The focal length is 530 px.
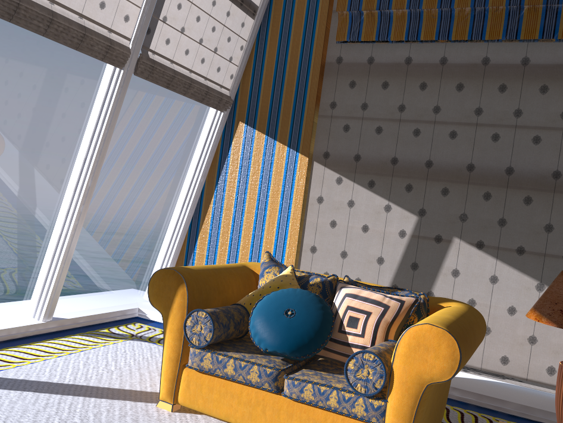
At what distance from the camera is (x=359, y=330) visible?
284 cm

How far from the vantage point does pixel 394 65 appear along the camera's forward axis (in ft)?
15.6

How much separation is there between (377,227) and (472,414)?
5.77ft

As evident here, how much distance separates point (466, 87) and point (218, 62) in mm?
2279

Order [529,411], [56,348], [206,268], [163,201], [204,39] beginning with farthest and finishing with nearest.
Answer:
[163,201] > [204,39] > [56,348] > [529,411] > [206,268]

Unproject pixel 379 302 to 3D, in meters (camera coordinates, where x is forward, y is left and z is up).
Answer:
(2.95, -0.56, -0.52)

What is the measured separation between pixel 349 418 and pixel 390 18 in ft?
11.6

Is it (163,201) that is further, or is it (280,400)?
(163,201)

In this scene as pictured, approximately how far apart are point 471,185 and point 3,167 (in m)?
24.8

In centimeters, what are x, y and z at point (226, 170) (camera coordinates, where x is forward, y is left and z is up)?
(544, 56, 42)

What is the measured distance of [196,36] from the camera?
468 cm

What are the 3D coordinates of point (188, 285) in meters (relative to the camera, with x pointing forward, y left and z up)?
(3.06, 0.54, -0.43)

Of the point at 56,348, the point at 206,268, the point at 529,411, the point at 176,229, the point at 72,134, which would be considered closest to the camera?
the point at 206,268

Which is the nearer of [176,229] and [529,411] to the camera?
[529,411]

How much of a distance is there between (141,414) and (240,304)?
2.72 feet

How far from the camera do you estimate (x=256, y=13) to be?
528 centimetres

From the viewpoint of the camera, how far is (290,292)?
300 cm

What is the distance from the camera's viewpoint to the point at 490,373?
4.33 metres

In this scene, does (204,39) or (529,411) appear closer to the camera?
(529,411)

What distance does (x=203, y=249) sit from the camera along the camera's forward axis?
18.1 ft

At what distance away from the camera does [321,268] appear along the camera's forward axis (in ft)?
16.3

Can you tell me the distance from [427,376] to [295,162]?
3037mm

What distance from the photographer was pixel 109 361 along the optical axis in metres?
3.81
